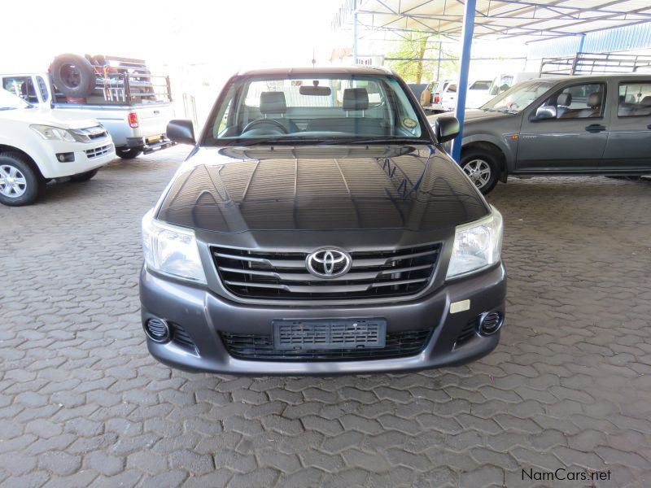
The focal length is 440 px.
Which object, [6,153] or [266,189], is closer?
[266,189]

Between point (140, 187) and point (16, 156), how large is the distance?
5.61 feet

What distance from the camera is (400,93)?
3.36 metres

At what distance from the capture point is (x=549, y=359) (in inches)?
106

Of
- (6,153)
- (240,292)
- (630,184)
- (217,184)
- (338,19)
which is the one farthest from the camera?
(338,19)

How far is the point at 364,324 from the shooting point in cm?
185

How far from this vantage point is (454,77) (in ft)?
88.9

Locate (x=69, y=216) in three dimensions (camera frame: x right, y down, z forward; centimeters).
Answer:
(-323, -34, 555)

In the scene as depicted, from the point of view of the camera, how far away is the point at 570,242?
15.4ft

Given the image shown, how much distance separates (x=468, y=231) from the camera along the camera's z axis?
6.55 feet

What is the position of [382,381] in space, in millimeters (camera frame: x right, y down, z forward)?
(322, 785, 2502)

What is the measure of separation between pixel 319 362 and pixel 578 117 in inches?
240

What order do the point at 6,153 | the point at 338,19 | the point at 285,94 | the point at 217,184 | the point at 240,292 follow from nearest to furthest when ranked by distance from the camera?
the point at 240,292
the point at 217,184
the point at 285,94
the point at 6,153
the point at 338,19

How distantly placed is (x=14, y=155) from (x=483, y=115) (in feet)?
21.3

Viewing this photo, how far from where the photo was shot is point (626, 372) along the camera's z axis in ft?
8.47

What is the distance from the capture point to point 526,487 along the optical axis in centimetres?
185

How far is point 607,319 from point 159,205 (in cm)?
311

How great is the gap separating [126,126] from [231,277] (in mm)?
7329

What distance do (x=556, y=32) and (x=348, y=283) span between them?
24.0 m

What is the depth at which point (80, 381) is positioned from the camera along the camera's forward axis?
2490 millimetres

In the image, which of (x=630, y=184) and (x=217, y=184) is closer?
(x=217, y=184)

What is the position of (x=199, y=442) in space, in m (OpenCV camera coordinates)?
(-0.59, 0.94, 2.08)

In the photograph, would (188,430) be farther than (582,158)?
No
